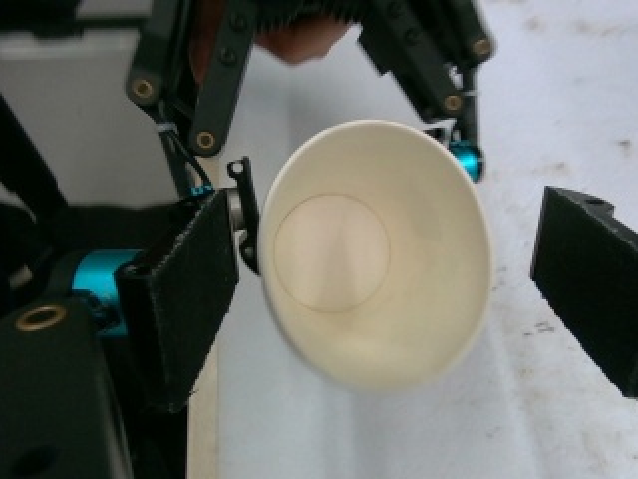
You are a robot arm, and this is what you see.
How far is the cup at (377, 248) from me, looking through this camera, in inches? A rough figure will do.
=> 6
What's the depth to the surface at (92, 20), in inches? A rough figure will do.
=> 58
What depth would a depth sensor at the camera report for the surface at (543, 40), in inches? A rough figure will do.
=> 12
Quick one: the surface at (487, 392) or the surface at (200, 46), which is farther out from the camera?
=> surface at (487, 392)
Tell me the distance from the camera to the surface at (579, 166). (Unit: inches) A rough figure will do.
=> 10
What's the distance from my viewpoint to the surface at (64, 138), in inches? A rough figure will do.
=> 48
depth from camera for the surface at (48, 44)
(Unit: inches) A rough figure will do.
=> 56
Taking depth into account, what's the distance between the surface at (92, 20) and the cup at (377, 248), in inches? A rough figure will do.
=> 67
